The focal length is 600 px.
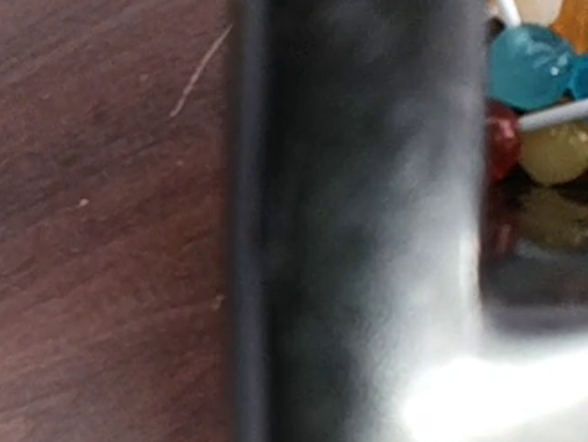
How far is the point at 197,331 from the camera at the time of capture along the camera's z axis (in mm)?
178

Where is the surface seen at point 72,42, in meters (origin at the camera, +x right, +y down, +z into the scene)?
(-0.067, -0.055, 0.170)

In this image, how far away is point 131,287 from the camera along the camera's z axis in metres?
0.175

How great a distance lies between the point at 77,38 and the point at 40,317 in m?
0.086

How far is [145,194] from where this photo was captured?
6.86 inches

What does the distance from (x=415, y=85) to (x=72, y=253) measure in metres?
0.157

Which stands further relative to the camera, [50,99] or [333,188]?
[50,99]

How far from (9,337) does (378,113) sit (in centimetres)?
17.0

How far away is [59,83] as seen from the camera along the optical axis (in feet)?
0.557

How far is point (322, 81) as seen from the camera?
3.4 cm

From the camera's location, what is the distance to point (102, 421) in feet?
0.573

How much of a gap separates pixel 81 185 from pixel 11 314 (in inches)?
1.80

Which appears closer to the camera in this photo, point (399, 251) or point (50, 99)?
point (399, 251)

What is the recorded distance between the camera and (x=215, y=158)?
176mm

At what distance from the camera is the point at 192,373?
0.178m

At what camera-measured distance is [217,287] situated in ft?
0.584

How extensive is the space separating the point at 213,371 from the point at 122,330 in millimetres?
31

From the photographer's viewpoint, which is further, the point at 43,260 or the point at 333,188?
the point at 43,260

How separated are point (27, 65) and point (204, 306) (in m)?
0.092

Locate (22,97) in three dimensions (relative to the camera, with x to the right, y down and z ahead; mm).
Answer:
(-83, -38, 168)

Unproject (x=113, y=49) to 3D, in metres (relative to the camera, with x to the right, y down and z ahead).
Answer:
(-0.054, -0.052, 0.171)
